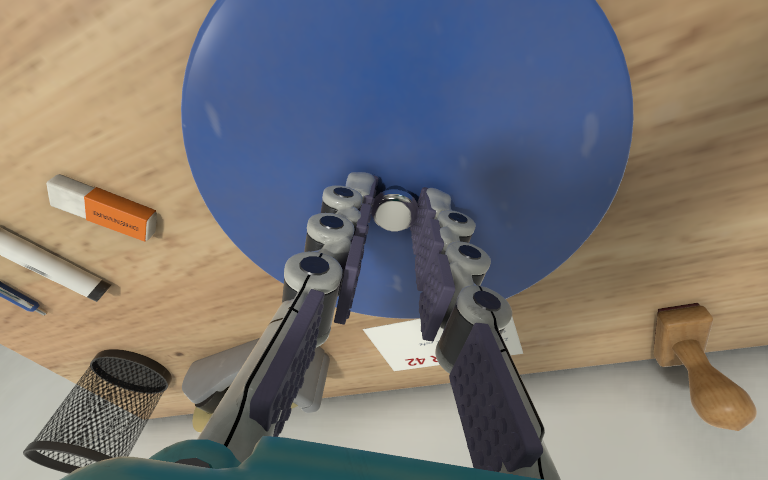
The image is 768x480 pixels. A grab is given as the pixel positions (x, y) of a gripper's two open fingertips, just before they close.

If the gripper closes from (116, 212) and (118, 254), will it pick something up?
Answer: No

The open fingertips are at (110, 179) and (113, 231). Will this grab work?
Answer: Yes

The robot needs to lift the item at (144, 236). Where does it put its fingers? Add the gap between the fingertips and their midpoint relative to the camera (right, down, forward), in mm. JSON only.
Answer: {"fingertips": [[117, 172], [124, 242]], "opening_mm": 66, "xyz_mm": [-180, -20, 245]}

